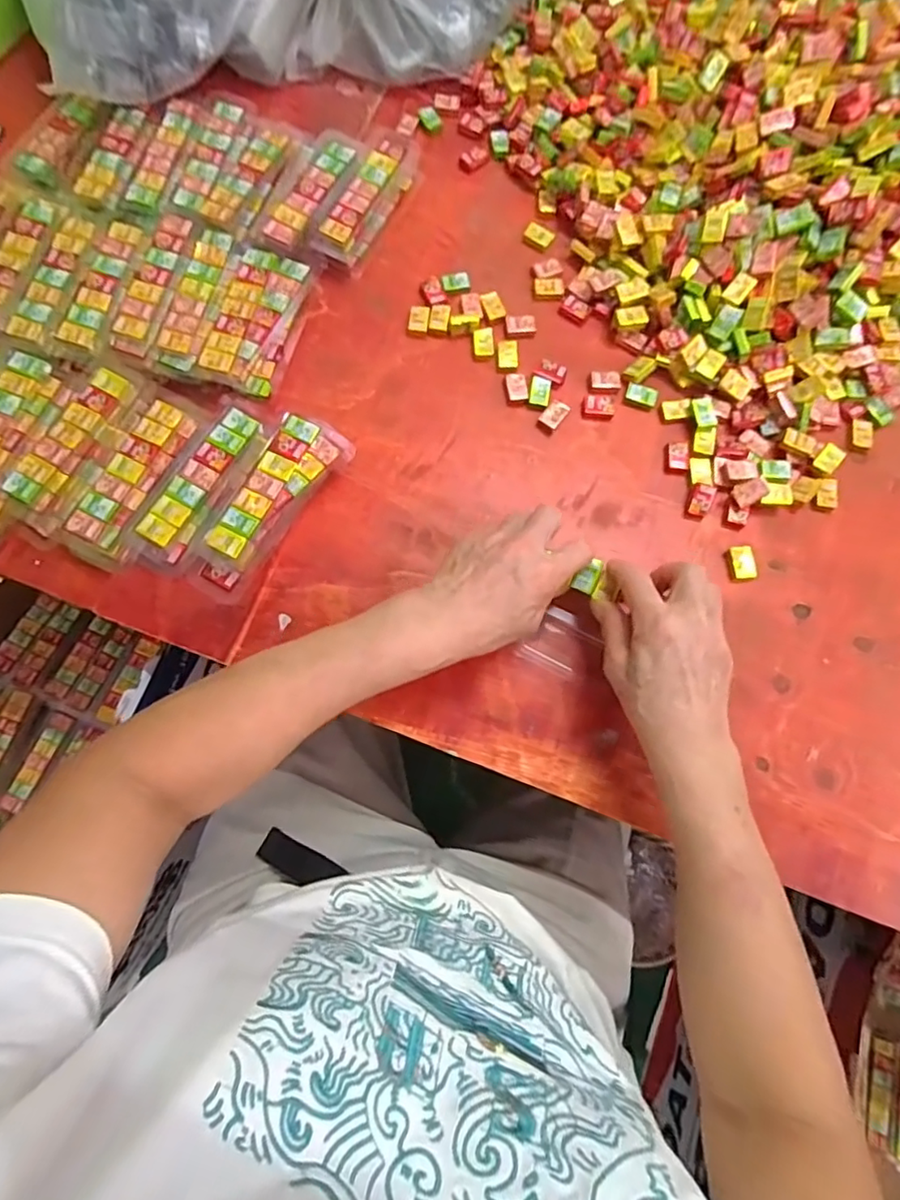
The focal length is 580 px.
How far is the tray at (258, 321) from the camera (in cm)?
48.7
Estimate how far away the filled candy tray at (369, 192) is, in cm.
52.3
